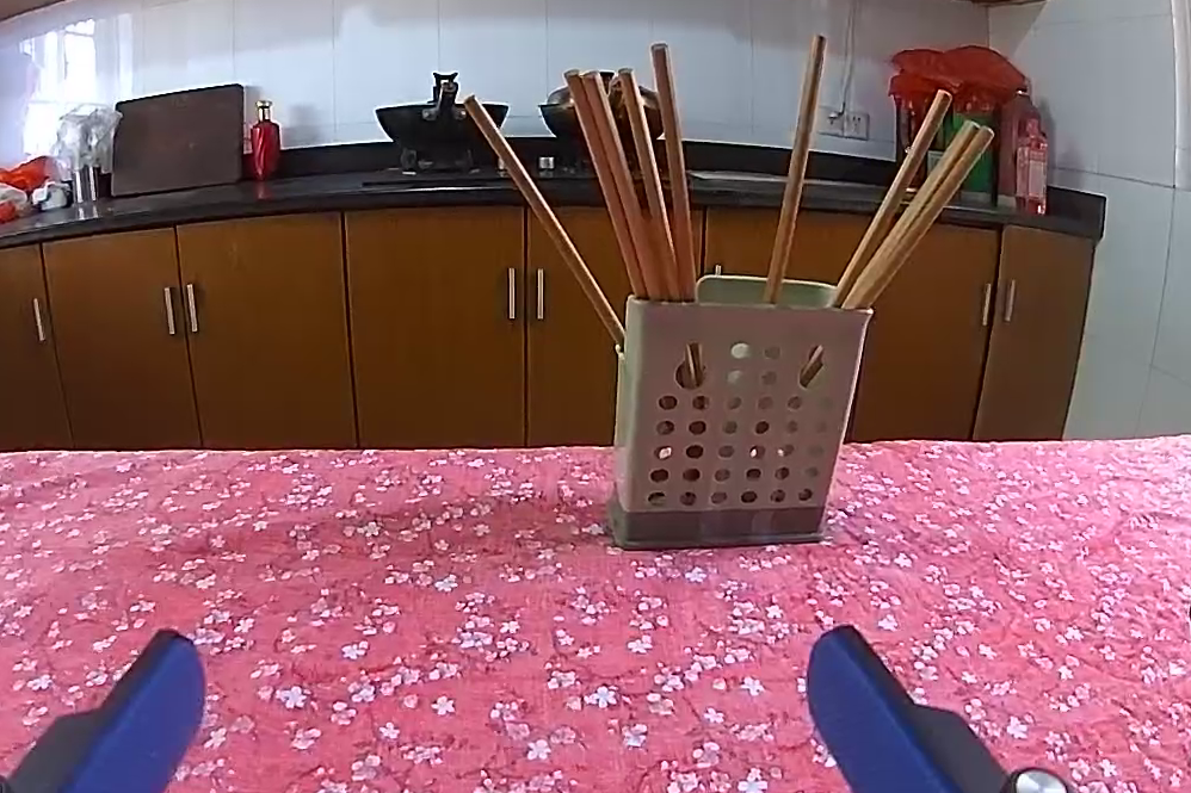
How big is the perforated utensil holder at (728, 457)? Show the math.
Real size ~ 15.7 cm
Edge pixels: (729, 545), (750, 278)
Apparent size = sqrt((750 - 729)**2 + (545 - 278)**2) = 268 px
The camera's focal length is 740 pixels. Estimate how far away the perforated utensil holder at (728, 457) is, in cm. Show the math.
Distance = focal length * real size / apparent size = 740 * 15.7 / 268 = 43.4 cm
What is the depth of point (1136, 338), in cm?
137.6
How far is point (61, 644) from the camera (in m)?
0.312
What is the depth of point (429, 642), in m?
0.335
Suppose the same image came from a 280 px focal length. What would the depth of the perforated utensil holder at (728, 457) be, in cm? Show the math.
Distance = focal length * real size / apparent size = 280 * 15.7 / 268 = 16.4 cm
